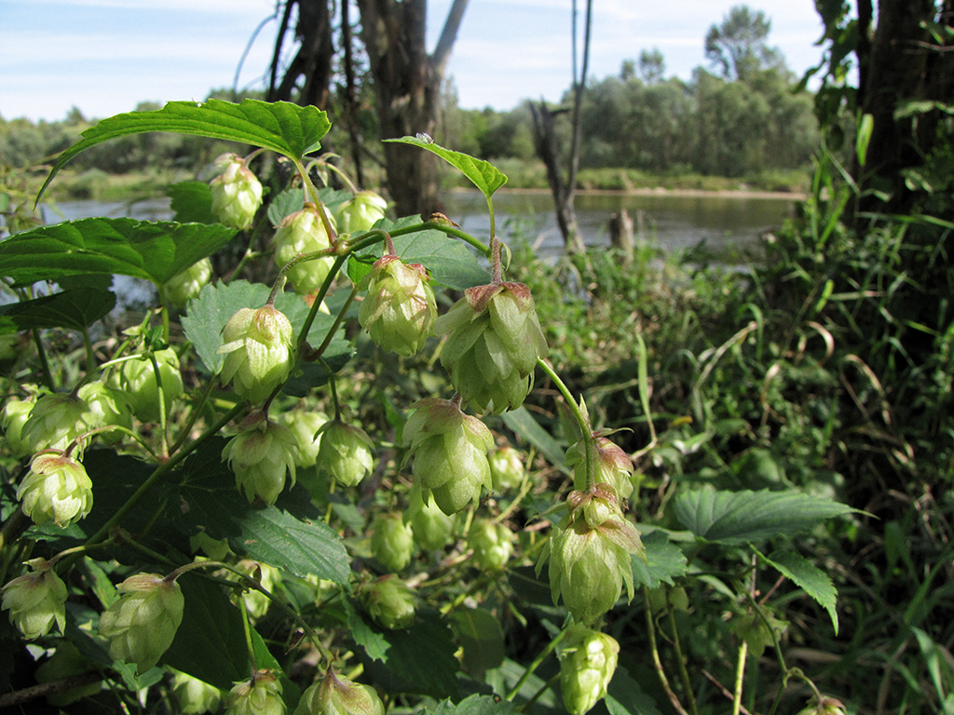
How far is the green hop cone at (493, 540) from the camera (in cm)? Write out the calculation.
Edges: (490, 519), (490, 570)
Real size: about 2.5 cm
Size in the image = 570 - 519 = 51 px
Focal length: about 790 px
Distance from the camera = focal length * real size / size in the image = 790 * 2.5 / 51 = 38.7 cm
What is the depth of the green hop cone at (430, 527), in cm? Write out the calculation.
Edges: (430, 495), (430, 552)
Real size: about 2.5 cm
Size in the image = 552 - 495 = 57 px
Distance from the camera = focal length * real size / size in the image = 790 * 2.5 / 57 = 34.6 cm
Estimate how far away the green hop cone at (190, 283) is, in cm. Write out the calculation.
Edges: (209, 260), (168, 302)
Real size: about 2.5 cm
Size in the image = sqrt((209 - 168)^2 + (302 - 260)^2) = 59 px
Distance from the camera = focal length * real size / size in the image = 790 * 2.5 / 59 = 33.5 cm
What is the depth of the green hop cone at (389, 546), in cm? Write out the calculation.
Edges: (393, 513), (393, 571)
Real size: about 2.8 cm
Size in the image = 571 - 513 = 58 px
Distance from the camera = focal length * real size / size in the image = 790 * 2.8 / 58 = 38.1 cm
